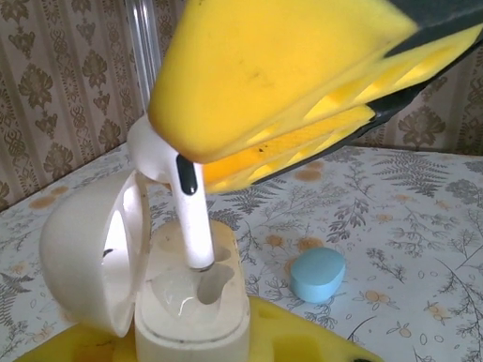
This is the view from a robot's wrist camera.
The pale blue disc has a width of 0.043 m.
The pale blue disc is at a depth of 0.321 m.
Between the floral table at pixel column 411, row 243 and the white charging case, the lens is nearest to the white charging case.
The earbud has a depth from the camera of 0.066 m.
